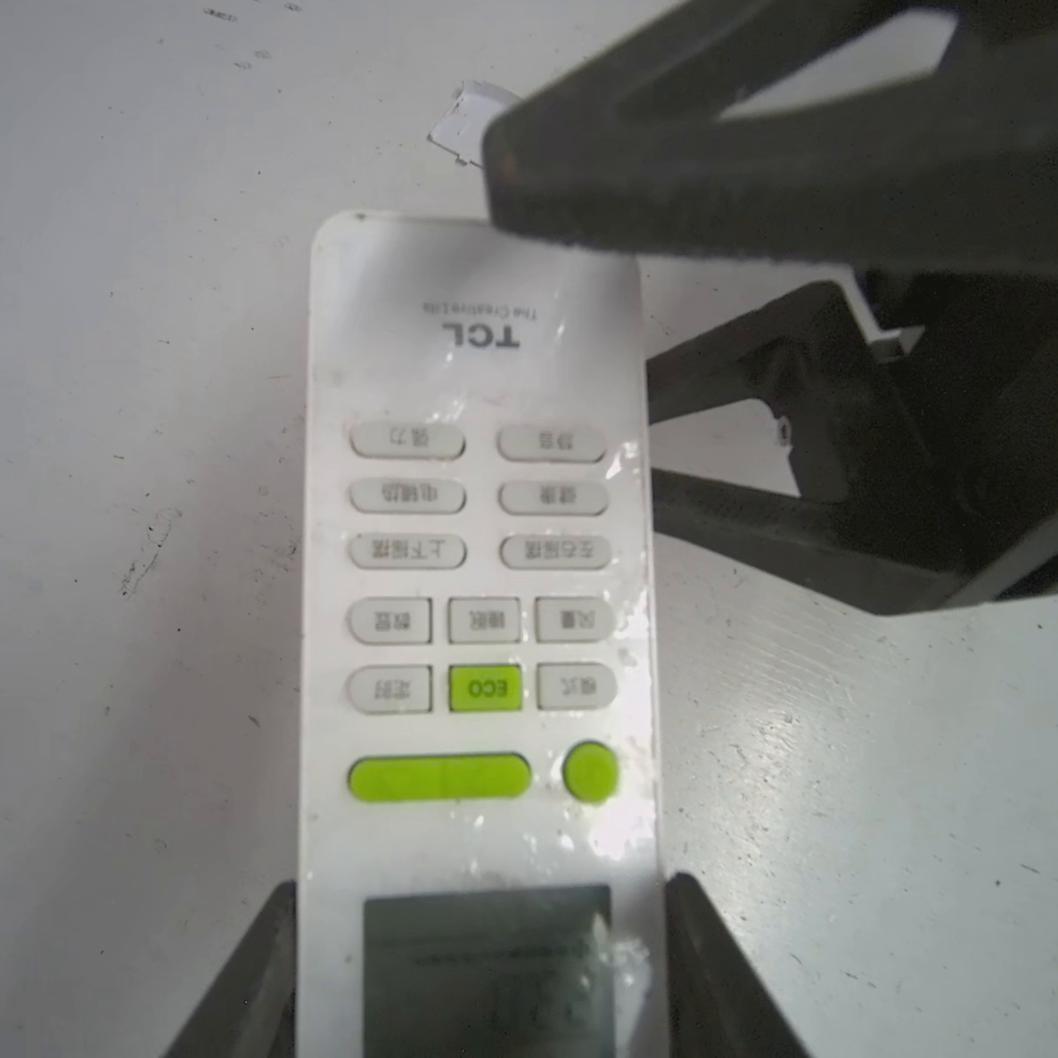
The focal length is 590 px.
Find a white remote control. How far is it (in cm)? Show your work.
Position in the image: (482, 873)
Opposite edges: (304, 635), (652, 635)
Apparent size = 652 - 304 = 348 px
Actual size ≈ 5.4 cm
Depth = focal length × actual size / apparent size = 590 × 5.4 / 348 = 9.2 cm
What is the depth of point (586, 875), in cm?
8.8
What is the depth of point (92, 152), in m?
0.323
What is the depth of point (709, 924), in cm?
8.0
